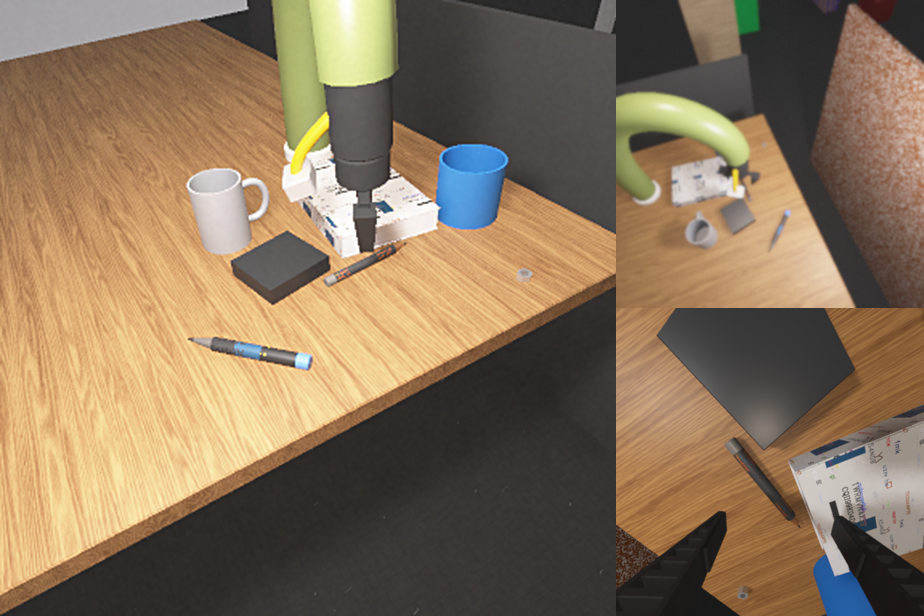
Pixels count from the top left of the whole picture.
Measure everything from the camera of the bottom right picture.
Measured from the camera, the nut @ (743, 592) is 0.18 m away.
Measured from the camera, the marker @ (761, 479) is 0.12 m away.
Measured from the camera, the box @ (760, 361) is 0.08 m away.
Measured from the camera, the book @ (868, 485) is 0.10 m away.
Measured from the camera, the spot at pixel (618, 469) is 0.12 m away.
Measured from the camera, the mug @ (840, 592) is 0.14 m away.
